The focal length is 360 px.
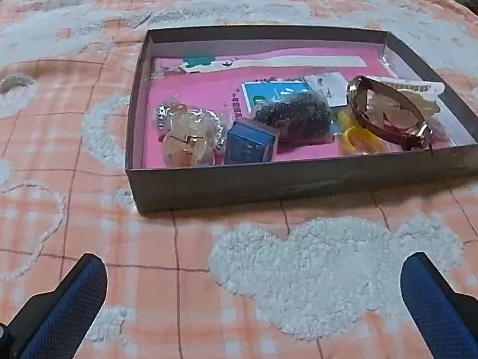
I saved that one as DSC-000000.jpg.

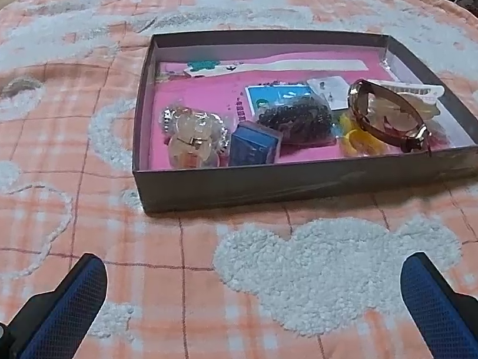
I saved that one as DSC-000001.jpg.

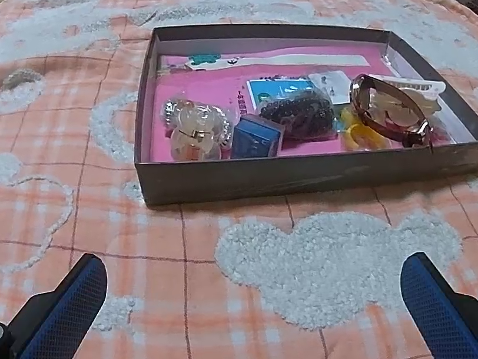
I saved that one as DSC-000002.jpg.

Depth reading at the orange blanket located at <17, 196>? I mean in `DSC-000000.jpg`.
232 millimeters
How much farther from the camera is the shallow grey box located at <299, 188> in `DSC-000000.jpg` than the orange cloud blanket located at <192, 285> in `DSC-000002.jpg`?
42 millimeters
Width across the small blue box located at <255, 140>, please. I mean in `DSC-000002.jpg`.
34 millimeters
